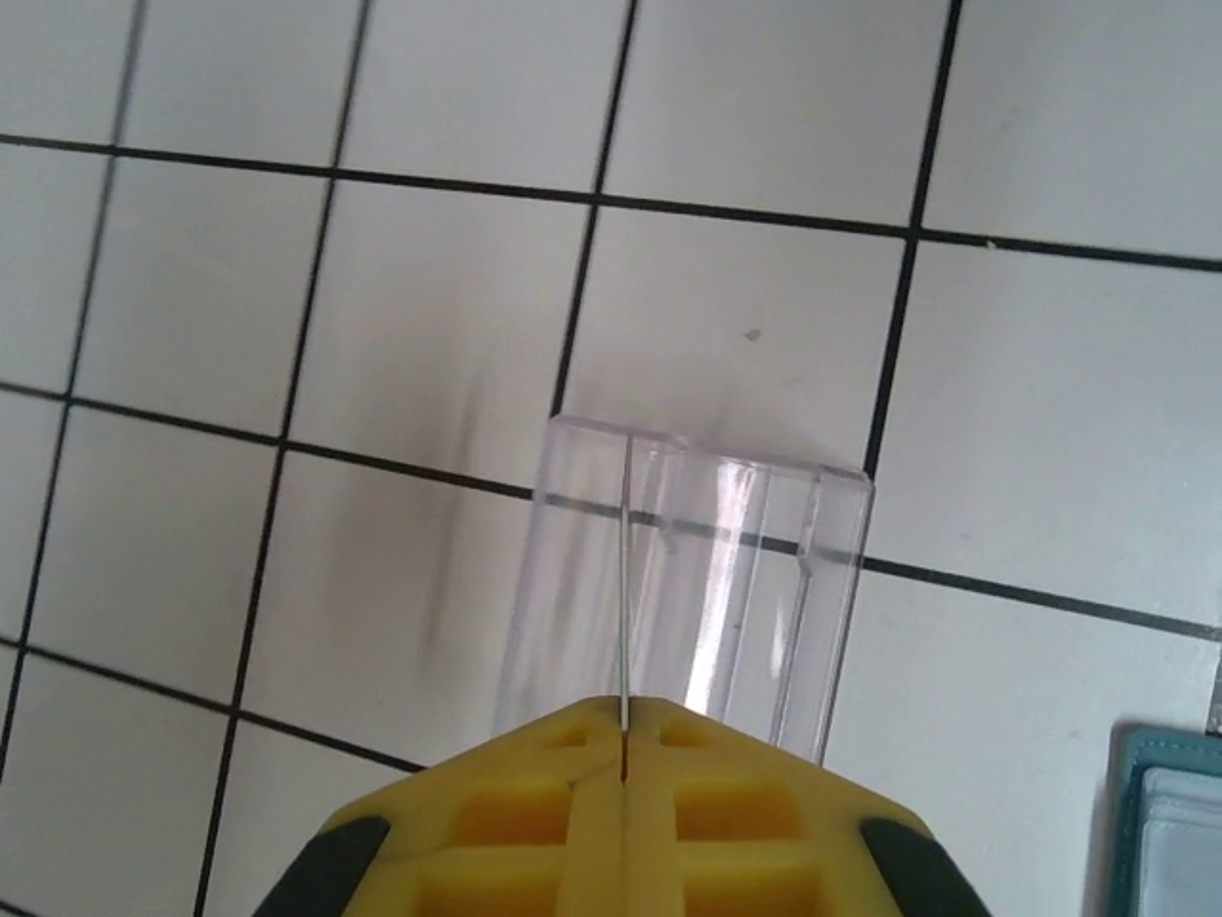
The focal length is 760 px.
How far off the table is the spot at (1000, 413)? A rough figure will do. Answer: Its height is 0 in.
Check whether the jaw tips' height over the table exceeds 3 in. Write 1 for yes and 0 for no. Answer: 1.
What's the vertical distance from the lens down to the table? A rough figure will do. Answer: The camera is at 9 in.
